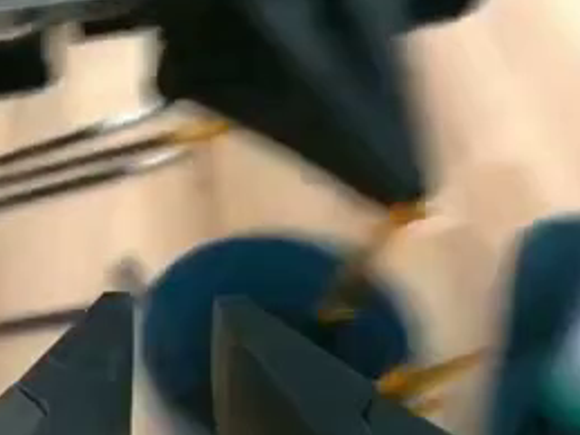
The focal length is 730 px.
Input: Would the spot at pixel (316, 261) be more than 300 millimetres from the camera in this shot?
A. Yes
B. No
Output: B.
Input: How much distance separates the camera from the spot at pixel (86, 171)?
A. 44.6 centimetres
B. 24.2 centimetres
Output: A.
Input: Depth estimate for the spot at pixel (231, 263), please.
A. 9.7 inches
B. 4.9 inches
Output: A.
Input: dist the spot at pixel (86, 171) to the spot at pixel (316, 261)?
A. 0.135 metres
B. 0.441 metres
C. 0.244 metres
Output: C.
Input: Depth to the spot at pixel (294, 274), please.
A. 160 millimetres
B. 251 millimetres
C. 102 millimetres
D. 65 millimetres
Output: B.
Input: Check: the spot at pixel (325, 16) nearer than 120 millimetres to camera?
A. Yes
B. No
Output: B.
